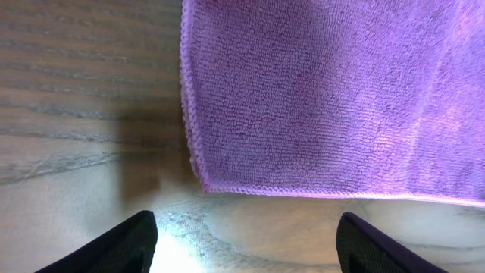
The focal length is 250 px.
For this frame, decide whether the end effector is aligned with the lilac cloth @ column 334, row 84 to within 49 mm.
Nope

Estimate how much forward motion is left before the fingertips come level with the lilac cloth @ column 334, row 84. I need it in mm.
58 mm

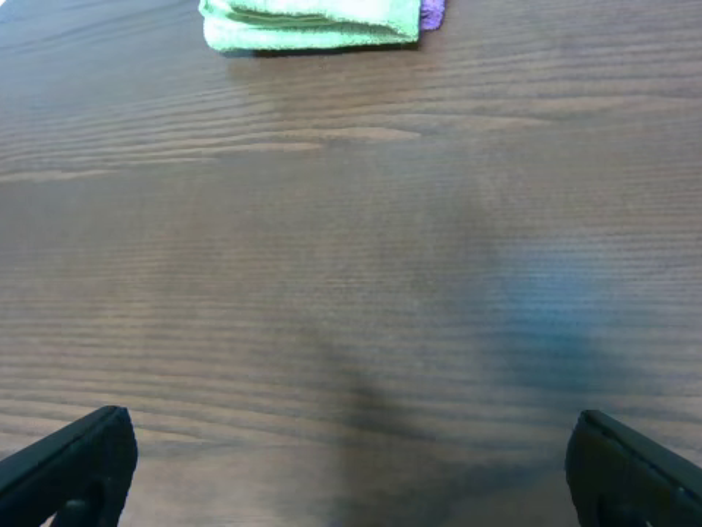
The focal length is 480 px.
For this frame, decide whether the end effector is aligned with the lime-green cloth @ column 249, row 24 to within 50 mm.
Nope

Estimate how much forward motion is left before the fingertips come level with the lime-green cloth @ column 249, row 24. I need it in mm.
314 mm

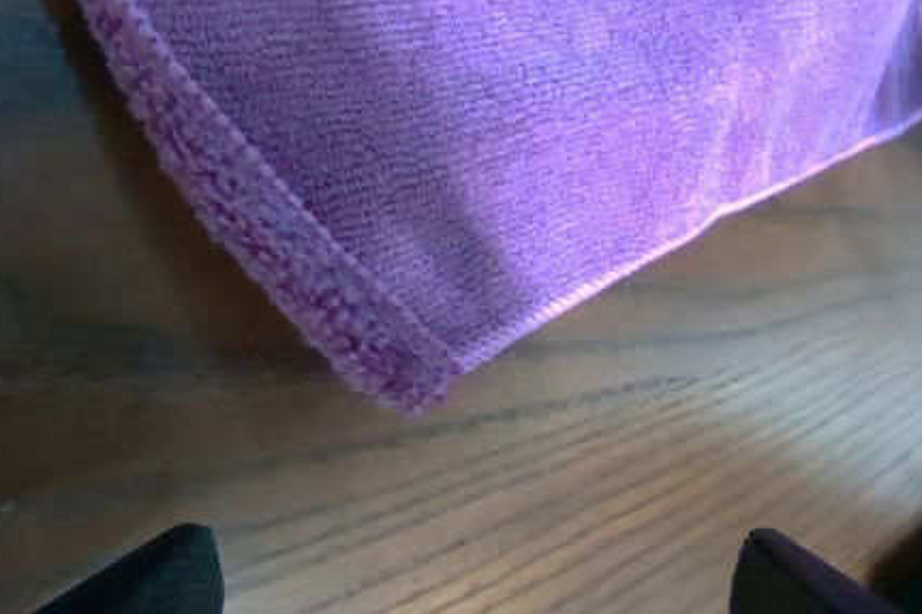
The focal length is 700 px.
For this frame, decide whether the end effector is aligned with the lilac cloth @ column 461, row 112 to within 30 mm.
Nope

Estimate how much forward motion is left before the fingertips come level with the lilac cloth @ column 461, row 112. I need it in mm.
63 mm

